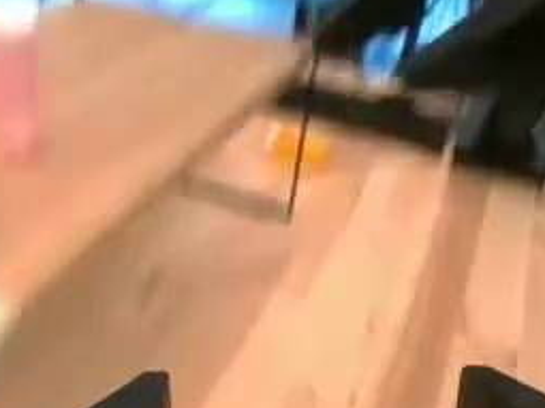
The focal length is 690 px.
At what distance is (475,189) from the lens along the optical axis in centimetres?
70.0

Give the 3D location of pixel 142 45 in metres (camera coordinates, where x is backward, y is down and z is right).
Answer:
(-0.483, -0.106, -0.089)

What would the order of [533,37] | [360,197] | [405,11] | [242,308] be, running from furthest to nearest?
1. [360,197]
2. [242,308]
3. [405,11]
4. [533,37]

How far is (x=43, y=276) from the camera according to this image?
0.812ft

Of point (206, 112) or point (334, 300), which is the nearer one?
point (206, 112)

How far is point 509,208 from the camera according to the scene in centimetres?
67.3

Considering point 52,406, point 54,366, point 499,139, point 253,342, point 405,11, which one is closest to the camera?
point 405,11

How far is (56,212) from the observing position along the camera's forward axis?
0.940ft

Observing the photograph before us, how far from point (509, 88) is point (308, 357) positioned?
23.3 cm

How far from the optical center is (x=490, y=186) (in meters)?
0.71

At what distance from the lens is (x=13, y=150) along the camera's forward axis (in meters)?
0.32

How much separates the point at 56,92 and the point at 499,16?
9.56 inches

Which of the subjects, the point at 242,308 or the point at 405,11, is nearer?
the point at 405,11

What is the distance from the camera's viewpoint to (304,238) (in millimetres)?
575

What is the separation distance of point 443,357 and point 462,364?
0.01 metres

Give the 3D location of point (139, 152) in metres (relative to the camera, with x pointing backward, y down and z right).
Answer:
(-0.344, -0.025, -0.066)

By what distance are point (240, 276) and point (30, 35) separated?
0.26 metres

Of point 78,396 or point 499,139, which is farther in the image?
point 499,139

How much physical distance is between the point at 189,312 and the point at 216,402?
0.09 m

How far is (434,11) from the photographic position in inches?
12.49

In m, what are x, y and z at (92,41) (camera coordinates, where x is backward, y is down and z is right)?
(-0.478, -0.109, -0.122)

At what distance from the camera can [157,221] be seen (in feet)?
1.86

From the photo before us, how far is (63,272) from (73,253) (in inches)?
0.46
